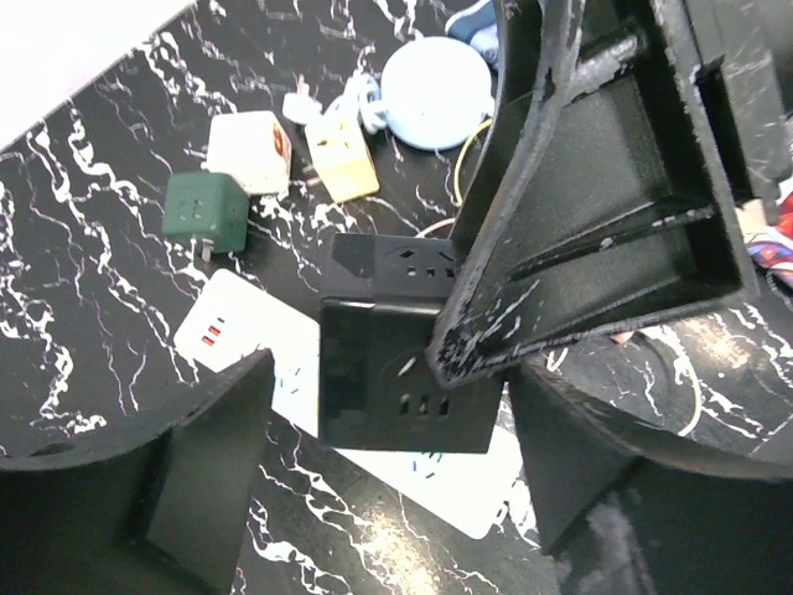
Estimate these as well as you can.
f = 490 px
Input: Which direction, left or right, do you sweep the tan adapter to get it farther from the gripper, as the camera sees it?
Output: Left
Input: In image pixels, stepping by dx = x of the green cube seen at (206, 213) minus x of the tan adapter moves you which way, right or left?
Output: Left
Input: If horizontal pixel positions are counted from the image's right edge, is the green cube seen at (206, 213)'s value larger or smaller than the gripper's?
Output: Larger
